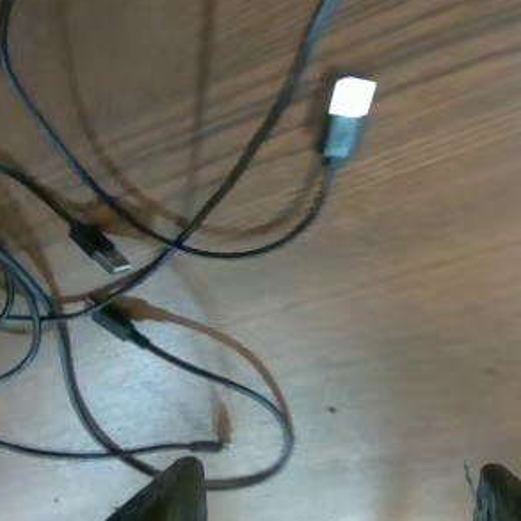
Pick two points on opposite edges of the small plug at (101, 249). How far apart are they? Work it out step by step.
Physical size ≈ 3.2 cm
Opposite edges: (74, 222), (123, 271)
Size in pixels = √((123 − 74)² + (271 − 222)²) = 69 px
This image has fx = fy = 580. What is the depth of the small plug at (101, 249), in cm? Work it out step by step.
Depth = focal length × physical size ÷ size in pixels = 580 × 3.2 ÷ 69 = 26.9 cm
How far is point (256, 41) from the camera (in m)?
0.219
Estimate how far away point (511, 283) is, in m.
0.252
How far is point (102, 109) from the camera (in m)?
0.247
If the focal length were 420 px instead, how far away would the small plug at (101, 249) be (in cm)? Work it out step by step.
Depth = focal length × physical size ÷ size in pixels = 420 × 3.2 ÷ 69 = 19.5 cm
